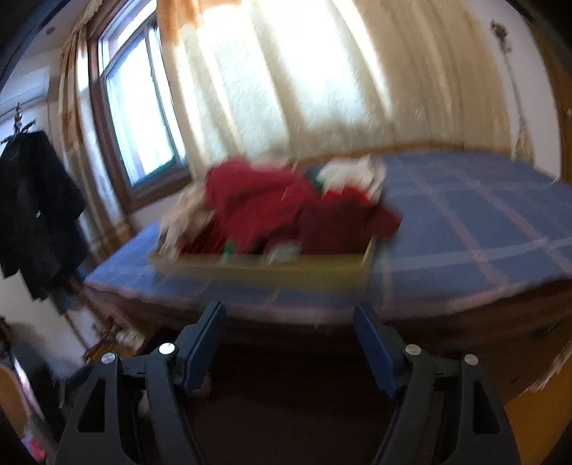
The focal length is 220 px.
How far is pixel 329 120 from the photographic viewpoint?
0.550 meters

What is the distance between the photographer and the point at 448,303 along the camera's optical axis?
0.117 m

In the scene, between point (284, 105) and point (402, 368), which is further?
point (284, 105)

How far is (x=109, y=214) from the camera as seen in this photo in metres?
1.035

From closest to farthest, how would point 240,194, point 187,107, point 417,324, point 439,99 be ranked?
1. point 417,324
2. point 240,194
3. point 439,99
4. point 187,107

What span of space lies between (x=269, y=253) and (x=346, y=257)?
0.063 metres

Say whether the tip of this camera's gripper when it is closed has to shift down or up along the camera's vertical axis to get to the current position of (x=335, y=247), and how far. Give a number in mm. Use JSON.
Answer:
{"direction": "up", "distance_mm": 36}

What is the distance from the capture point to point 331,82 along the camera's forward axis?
0.475 meters

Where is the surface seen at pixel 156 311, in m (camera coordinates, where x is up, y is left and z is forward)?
(-0.086, 0.175, 0.245)

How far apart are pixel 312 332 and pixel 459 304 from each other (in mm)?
111

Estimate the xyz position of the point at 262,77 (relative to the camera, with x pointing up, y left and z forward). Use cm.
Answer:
(50.4, 7.6, 51.0)

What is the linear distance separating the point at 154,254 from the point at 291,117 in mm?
537

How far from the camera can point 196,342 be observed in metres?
0.076

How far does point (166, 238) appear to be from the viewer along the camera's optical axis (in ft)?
0.718

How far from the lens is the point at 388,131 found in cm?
51.1

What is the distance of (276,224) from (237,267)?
0.052 m

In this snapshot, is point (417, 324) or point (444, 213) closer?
point (417, 324)

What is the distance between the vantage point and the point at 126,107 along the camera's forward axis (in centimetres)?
84.3

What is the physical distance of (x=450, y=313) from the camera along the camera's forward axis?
0.113 metres

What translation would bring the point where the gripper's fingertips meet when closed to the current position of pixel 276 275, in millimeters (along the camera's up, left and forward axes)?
(13, 11, 45)

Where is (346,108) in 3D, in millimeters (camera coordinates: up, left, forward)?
(386, -162, 512)

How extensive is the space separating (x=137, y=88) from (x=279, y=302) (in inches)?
53.95

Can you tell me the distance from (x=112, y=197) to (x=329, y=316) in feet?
4.931

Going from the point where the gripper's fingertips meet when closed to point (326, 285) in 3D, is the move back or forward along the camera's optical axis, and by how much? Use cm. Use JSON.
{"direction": "forward", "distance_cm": 3.1}

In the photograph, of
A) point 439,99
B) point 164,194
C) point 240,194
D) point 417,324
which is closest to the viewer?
point 417,324

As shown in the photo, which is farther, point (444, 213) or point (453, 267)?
point (444, 213)

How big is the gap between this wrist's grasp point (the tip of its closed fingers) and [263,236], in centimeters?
7.3
